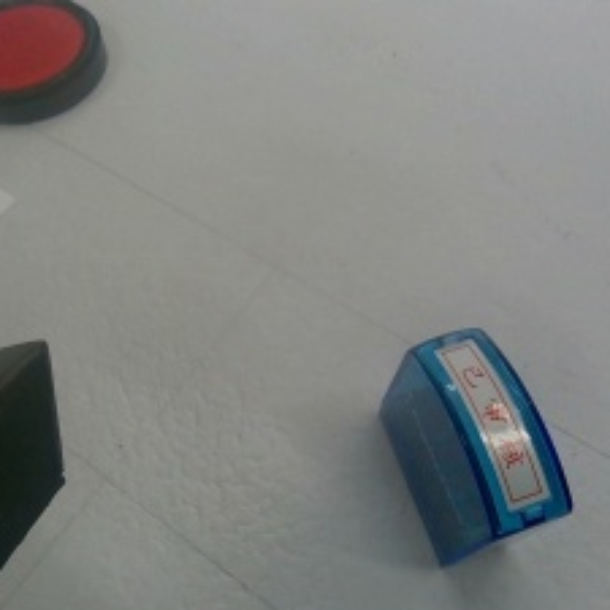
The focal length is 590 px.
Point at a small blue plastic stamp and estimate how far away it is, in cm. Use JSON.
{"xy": [475, 456], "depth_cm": 12.5}
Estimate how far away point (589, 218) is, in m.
0.220
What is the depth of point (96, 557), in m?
0.173
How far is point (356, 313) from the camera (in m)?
0.205
